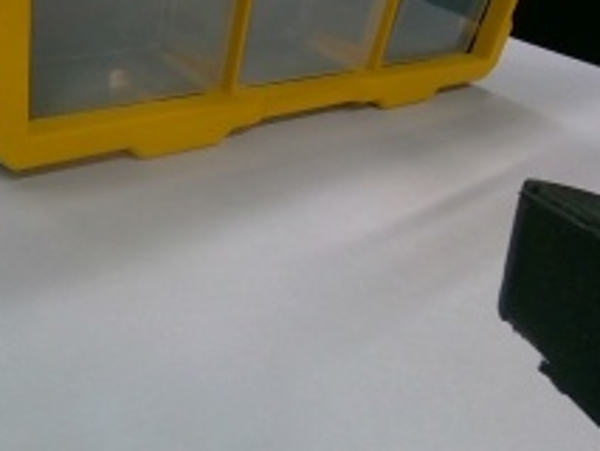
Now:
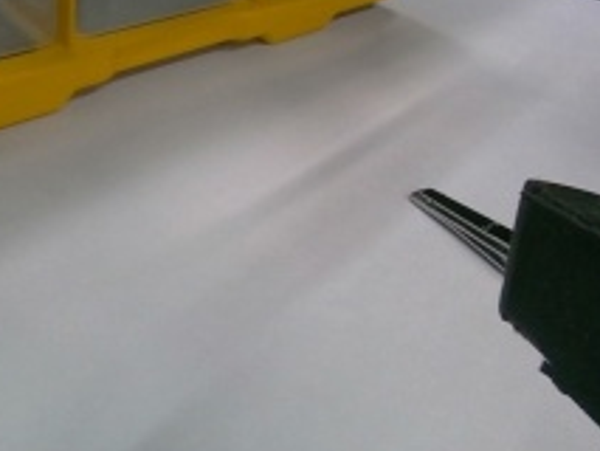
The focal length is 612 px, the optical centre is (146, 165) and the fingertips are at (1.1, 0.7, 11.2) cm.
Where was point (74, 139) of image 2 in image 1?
[233, 166]
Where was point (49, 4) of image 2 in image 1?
[220, 57]
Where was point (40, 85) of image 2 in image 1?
[209, 120]
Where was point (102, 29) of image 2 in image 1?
[254, 82]
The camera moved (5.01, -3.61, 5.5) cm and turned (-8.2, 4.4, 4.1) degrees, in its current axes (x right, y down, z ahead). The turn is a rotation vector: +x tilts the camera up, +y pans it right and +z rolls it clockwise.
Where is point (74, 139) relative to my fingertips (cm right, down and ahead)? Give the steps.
Match in image 1: (233, 166)
Lens distortion: small
With the camera's turn undone = (233, 166) rotated by (8.2, -4.4, -4.1) degrees = (183, 74)
Disparity in x = 183 - 74 = 109 px
Pixels from centre = 183 - 146 = 37 px
Depth = (focal length * move right - pixels from centre * move ahead) / disparity = (612 * 5.01 - 37 * 5.5) / 109 = (3066.12 - 203.5) / 109 = 2862.62 / 109 = 26.3 cm
Right of the camera = (x - centre x) * depth / focal length = (74 - 146) * 26.3 / 612 = -3.1 cm
Down from the camera = (y - centre y) * depth / focal length = (139 - 165) * 26.3 / 612 = -1.1 cm
Offset = (right, down, depth) - fingertips = (-3.1, -1.1, 26.3) - (1.1, 0.7, 11.2) = (-4.2, -1.8, 15.1) cm
Would the fingertips close on that exact spot? no
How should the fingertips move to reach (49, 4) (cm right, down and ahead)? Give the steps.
Match in image 1: (220, 57)
Lens distortion: small
With the camera's turn undone = (220, 57) rotated by (8.2, -4.4, -4.1) degrees = (163, -39)
Disparity in x = 163 - 49 = 114 px
Pixels from centre = 163 - 146 = 17 px
Depth = (focal length * move right - pixels from centre * move ahead) / disparity = (612 * 5.01 - 17 * 5.5) / 114 = (3066.12 - 93.5) / 114 = 2972.62 / 114 = 26.1 cm
Right of the camera = (x - centre x) * depth / focal length = (49 - 146) * 26.1 / 612 = -4.1 cm
Down from the camera = (y - centre y) * depth / focal length = (4 - 165) * 26.1 / 612 = -6.9 cm
Offset = (right, down, depth) - fingertips = (-4.1, -6.9, 26.1) - (1.1, 0.7, 11.2) = (-5.2, -7.6, 14.9) cm
Would the fingertips close on that exact spot? no
